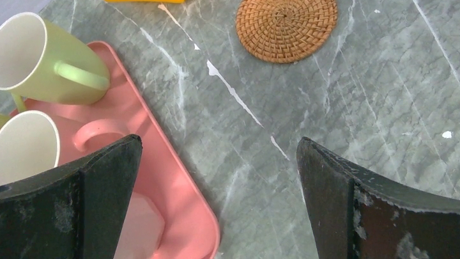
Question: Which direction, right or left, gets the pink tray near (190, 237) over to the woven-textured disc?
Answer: right

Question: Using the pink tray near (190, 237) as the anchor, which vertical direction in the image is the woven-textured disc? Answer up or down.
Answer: up

